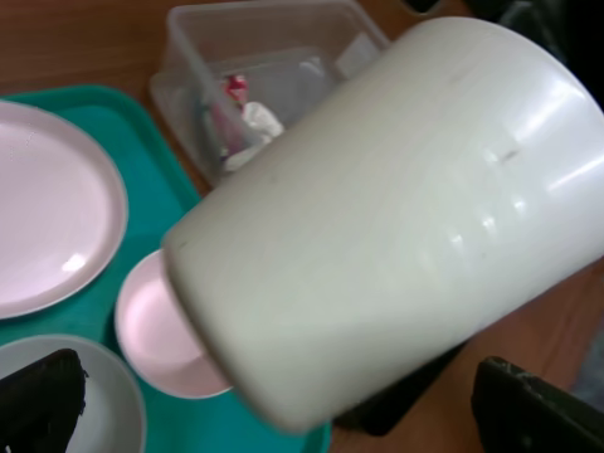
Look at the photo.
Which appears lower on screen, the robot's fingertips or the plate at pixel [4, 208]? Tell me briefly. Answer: In the shot, the robot's fingertips appear lower than the plate at pixel [4, 208].
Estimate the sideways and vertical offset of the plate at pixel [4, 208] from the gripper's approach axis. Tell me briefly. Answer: Shift 21.8 cm left and 5.5 cm down.
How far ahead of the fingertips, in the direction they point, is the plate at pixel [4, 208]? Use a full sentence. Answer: In the gripper's forward direction, the gap from the tips to the plate at pixel [4, 208] measures 22.3 cm.
